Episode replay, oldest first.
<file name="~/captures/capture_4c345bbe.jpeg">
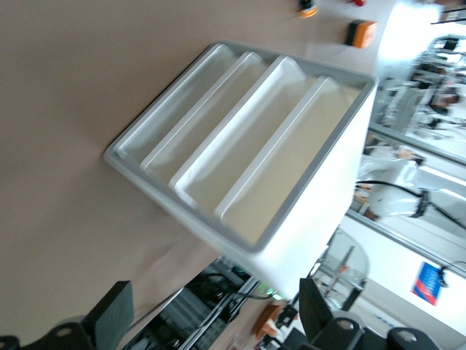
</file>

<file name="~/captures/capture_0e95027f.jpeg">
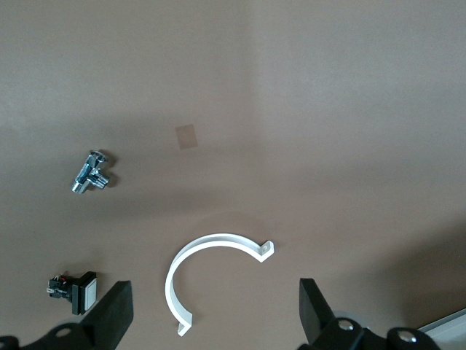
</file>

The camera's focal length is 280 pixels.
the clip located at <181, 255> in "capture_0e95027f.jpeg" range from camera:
38.9 cm
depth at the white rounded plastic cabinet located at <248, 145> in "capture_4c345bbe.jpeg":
37.8 cm
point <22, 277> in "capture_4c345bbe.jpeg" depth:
40.7 cm
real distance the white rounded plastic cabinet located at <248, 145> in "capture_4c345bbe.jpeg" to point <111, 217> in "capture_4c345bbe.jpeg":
28.2 cm
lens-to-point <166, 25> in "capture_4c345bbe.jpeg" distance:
41.2 cm
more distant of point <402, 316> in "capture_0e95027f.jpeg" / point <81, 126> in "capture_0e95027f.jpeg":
Point <402, 316> in "capture_0e95027f.jpeg"
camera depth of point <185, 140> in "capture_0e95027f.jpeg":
36.4 cm
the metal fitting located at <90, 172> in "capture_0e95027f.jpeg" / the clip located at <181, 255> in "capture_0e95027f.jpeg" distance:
16.2 cm
